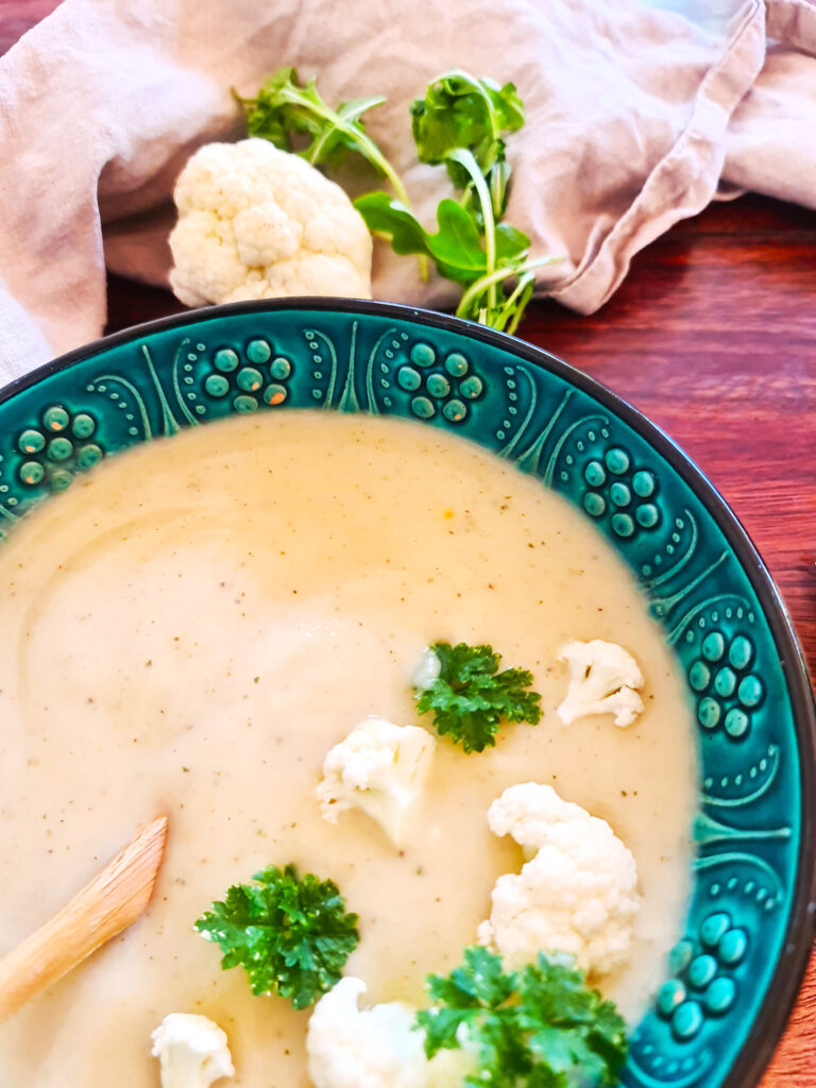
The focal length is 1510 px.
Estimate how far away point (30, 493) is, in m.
0.446
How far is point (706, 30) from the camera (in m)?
0.499
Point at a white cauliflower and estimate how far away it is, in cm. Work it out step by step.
Pixel: (264, 228)
Endpoints: (176, 205), (370, 255)
Size in the image = sqrt((370 - 176)^2 + (255 - 205)^2) = 200 px
Physical size: about 6.2 cm
Depth = focal length * physical size / size in the image = 1510 * 6.2 / 200 = 46.8 cm
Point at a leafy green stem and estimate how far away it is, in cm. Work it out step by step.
Pixel: (487, 217)
Endpoints: (466, 149), (495, 304)
Size in the image = sqrt((495 - 466)^2 + (304 - 149)^2) = 158 px
Physical size: about 4.8 cm
Depth = focal length * physical size / size in the image = 1510 * 4.8 / 158 = 45.9 cm
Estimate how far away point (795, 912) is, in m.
0.360
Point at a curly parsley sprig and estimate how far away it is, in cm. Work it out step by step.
Pixel: (283, 933)
Endpoints: (211, 908), (349, 956)
Size in the image = sqrt((349 - 211)^2 + (956 - 908)^2) = 146 px
Physical size: about 3.8 cm
Depth = focal length * physical size / size in the image = 1510 * 3.8 / 146 = 39.3 cm
